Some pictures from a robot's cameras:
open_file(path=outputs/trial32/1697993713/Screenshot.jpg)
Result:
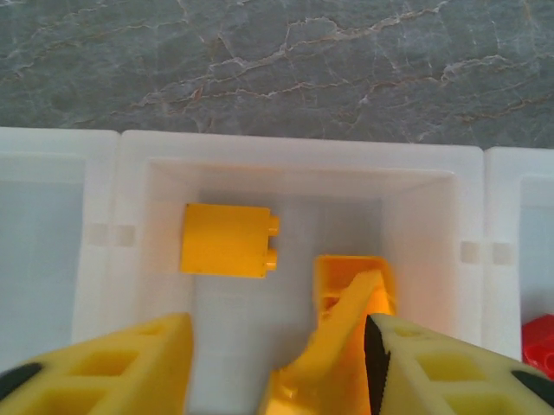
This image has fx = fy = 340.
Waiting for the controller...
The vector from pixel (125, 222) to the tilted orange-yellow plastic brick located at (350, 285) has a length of 8.8 cm.
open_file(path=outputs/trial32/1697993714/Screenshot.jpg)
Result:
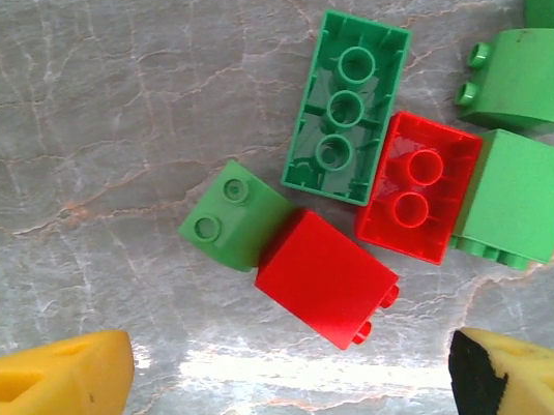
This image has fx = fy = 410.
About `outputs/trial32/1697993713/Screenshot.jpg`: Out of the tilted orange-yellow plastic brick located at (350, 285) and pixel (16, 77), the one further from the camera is pixel (16, 77).
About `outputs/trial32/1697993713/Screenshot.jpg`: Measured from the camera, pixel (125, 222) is 11.0 cm away.
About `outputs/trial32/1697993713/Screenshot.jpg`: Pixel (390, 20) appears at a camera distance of 19.6 cm.
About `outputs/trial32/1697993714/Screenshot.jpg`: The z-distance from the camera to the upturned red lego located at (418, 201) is 14.6 cm.
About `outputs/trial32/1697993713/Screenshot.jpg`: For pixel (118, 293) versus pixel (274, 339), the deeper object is pixel (274, 339).
